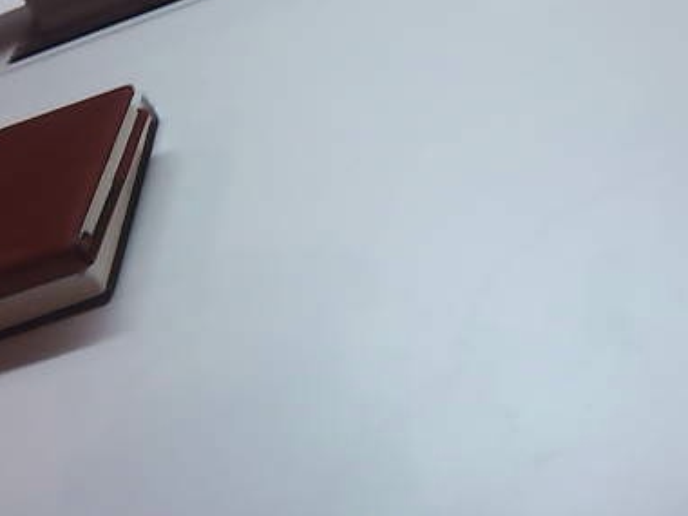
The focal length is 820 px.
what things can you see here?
there's a reddish-brown book or notebook, part of a dark object at the top left, and a pale whitish surface.
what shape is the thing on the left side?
it looks like a flat rectangular block, partly cut off by the edge of the photo.
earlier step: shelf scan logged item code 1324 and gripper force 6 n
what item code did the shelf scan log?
the shelf scan logged item code 1324.
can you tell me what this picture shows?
a brown-covered notebook or book sits at the left on a plain pale surface, with a bit of something dark in the top left corner.
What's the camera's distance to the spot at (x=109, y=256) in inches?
Approximately 18.2 inches.
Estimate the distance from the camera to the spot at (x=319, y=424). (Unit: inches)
Approximately 13.2 inches.
